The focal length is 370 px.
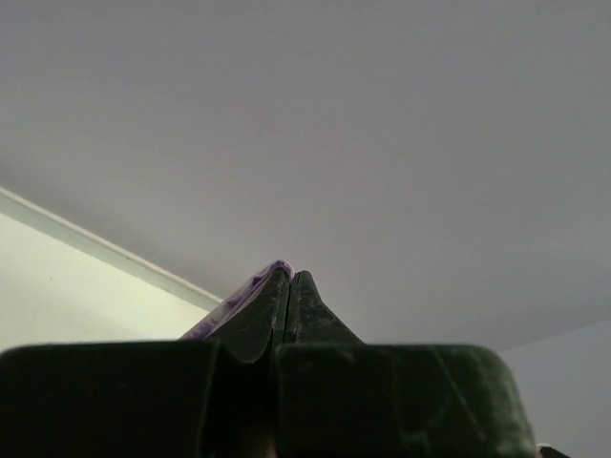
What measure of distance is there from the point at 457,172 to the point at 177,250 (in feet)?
1.27

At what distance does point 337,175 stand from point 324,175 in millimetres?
16

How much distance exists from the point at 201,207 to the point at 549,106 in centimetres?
40.4

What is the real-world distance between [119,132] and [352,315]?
1.640 ft

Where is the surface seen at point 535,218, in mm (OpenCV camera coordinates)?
(316, -22, 517)

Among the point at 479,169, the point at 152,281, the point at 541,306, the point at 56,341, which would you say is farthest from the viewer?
the point at 541,306

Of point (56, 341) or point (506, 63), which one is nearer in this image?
point (506, 63)

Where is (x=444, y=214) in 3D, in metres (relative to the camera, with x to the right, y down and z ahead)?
(0.184, -0.027, 0.503)

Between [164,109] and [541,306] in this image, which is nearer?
[164,109]

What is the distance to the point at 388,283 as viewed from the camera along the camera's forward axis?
2.069ft

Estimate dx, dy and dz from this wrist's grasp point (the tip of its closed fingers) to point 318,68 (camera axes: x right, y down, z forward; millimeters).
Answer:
(15, -169, 192)

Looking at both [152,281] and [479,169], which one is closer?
[479,169]

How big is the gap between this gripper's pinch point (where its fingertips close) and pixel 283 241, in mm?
382

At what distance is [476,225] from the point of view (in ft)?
1.73

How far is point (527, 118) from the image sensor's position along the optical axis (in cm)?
39.0

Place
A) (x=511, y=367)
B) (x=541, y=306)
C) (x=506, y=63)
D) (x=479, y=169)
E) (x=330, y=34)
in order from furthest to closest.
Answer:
(x=511, y=367) > (x=541, y=306) > (x=479, y=169) > (x=506, y=63) > (x=330, y=34)

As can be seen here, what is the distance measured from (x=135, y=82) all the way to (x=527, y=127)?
40.1 cm

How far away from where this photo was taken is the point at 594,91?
0.37m

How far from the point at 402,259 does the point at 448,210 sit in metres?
0.12

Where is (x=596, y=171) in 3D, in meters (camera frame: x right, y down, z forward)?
(0.350, -0.077, 0.449)

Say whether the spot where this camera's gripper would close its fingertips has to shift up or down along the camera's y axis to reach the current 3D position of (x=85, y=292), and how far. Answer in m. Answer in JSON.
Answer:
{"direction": "down", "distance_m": 0.052}

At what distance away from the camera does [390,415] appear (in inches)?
1.18

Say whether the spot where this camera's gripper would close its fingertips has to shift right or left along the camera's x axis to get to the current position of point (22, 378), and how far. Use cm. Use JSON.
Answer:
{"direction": "left", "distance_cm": 1.9}

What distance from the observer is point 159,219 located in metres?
0.48

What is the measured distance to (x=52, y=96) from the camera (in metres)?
0.35

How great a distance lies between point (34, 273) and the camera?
39.9cm

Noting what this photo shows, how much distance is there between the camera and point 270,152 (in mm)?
410
